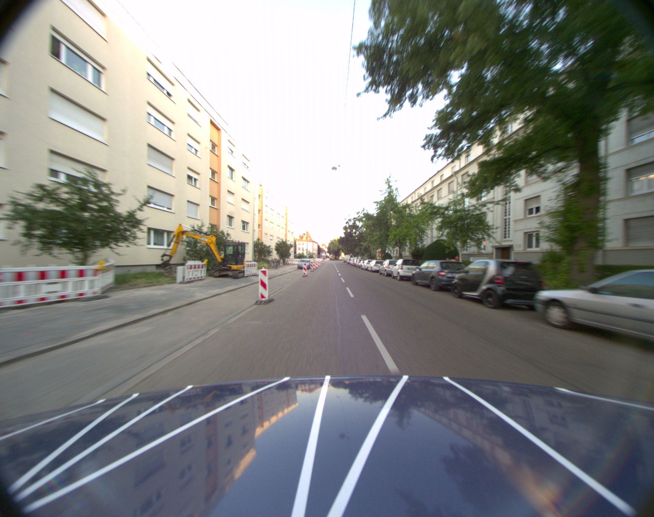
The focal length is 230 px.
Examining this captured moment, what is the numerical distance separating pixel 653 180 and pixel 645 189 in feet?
1.59

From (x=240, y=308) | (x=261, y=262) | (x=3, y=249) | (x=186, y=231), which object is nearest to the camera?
(x=240, y=308)

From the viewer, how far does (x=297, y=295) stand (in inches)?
409

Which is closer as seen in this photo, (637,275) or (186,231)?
(637,275)

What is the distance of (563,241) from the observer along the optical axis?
8894mm

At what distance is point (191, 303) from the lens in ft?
26.7

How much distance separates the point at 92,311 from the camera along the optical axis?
21.7ft

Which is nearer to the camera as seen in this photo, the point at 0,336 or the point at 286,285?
the point at 0,336

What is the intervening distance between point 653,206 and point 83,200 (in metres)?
27.5

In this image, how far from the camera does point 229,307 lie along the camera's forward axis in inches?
316

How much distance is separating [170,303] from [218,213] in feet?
59.5

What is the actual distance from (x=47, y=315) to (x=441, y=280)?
13210mm

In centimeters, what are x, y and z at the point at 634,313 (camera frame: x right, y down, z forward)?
(497, 84, 372)

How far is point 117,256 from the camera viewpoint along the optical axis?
13.2 metres

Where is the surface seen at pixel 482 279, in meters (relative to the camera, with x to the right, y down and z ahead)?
(5.02, 0.58, 7.50)

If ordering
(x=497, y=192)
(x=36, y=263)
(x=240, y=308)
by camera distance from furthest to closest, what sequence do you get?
(x=497, y=192) > (x=36, y=263) > (x=240, y=308)

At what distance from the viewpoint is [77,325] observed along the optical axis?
5312mm

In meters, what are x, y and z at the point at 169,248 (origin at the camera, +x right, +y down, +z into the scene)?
(-11.98, -0.93, 17.33)

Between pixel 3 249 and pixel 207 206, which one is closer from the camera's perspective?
pixel 3 249

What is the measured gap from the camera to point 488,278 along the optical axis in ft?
23.7

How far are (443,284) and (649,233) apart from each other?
535 inches

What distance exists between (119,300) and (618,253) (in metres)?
26.2

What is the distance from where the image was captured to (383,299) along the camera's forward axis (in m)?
8.90
